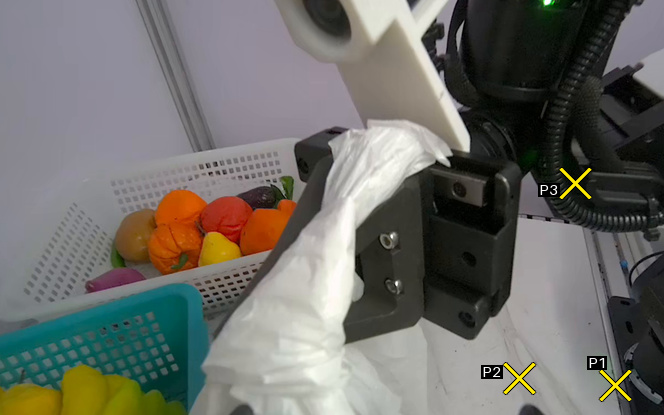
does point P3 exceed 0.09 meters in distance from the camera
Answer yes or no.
Yes
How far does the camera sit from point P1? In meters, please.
0.358
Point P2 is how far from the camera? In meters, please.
0.381
